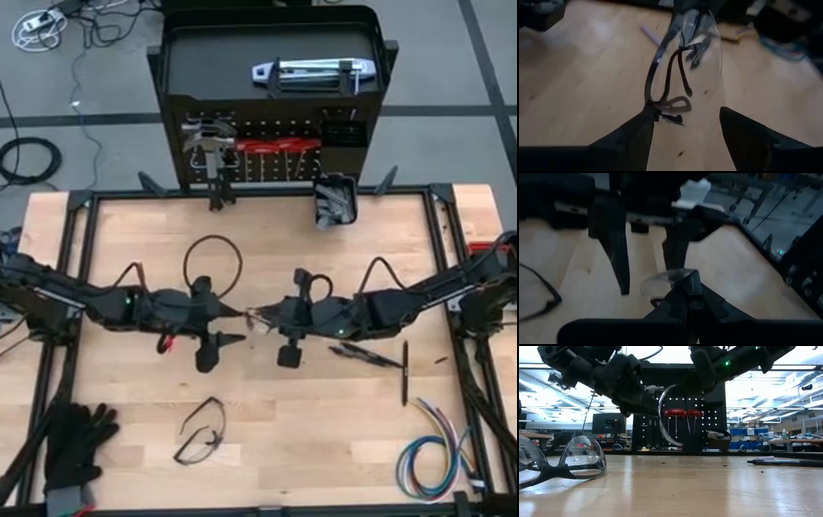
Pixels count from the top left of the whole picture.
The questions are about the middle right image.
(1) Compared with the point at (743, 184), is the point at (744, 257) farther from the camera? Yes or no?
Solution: no
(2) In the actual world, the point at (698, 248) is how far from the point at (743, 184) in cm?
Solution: 249.6 cm
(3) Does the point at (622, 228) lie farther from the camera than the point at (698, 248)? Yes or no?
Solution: no
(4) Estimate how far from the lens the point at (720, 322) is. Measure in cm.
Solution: 5.5 cm
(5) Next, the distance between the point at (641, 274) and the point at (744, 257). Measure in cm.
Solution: 31.4 cm
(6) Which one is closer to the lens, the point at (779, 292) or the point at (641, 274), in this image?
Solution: the point at (641, 274)
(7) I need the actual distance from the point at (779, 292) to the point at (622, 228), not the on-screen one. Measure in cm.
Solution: 39.7 cm
